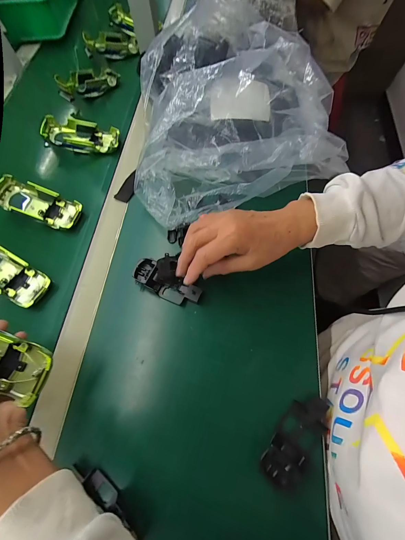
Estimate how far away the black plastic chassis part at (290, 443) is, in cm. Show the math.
Opposite edges: (319, 396), (272, 484)
Real size ≈ 11.0 cm
Apparent size = sqrt((319 - 272)^2 + (484 - 396)^2) = 100 px
Focal length ≈ 250 px
Distance = focal length * real size / apparent size = 250 * 11.0 / 100 = 27.5 cm
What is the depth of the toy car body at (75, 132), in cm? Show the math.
Opposite edges: (40, 125), (118, 145)
Real size ≈ 15.3 cm
Apparent size = sqrt((118 - 40)^2 + (145 - 125)^2) = 81 px
Distance = focal length * real size / apparent size = 250 * 15.3 / 81 = 47.2 cm
